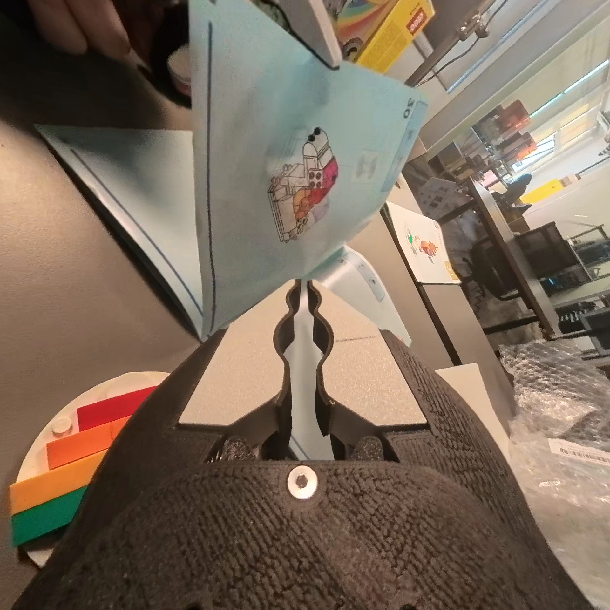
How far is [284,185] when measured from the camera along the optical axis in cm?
13.1

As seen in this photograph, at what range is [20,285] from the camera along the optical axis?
0.316 feet

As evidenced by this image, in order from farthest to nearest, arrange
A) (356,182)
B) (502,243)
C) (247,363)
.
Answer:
1. (502,243)
2. (356,182)
3. (247,363)

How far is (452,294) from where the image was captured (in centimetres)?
40.5

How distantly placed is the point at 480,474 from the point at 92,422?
0.117m

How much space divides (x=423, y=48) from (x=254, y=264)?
4.202 metres

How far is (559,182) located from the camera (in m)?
4.533

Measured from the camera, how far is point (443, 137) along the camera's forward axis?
4.255 metres

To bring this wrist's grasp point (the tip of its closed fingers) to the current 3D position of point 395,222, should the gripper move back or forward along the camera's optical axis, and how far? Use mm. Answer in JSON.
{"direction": "forward", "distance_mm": 202}

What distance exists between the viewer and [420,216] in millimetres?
427

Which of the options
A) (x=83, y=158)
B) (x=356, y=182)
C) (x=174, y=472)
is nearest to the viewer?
(x=174, y=472)

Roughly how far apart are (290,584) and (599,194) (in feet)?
22.019

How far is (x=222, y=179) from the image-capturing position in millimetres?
108

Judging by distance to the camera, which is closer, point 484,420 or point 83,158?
point 83,158

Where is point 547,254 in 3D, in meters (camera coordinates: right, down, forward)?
(2.220, -0.461, 2.342)

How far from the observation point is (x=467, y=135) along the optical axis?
4470 millimetres

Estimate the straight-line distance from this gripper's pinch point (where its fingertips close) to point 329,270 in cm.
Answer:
6.7

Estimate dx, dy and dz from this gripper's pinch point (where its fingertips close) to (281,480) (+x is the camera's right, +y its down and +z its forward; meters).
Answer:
(-0.004, 0.048, -0.103)

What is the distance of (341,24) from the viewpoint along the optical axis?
0.246m

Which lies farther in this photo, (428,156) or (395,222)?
(428,156)

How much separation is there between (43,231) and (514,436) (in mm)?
455

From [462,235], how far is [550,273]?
6.256 feet

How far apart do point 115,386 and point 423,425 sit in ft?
0.355

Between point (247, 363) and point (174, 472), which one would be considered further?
point (247, 363)

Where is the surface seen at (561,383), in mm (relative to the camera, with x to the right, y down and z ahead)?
(346, 106, 346)

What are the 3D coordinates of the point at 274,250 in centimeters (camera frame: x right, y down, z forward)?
(-1.8, -3.2, 15.0)

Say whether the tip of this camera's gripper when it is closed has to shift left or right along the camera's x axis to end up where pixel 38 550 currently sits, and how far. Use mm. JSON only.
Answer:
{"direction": "left", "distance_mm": 78}
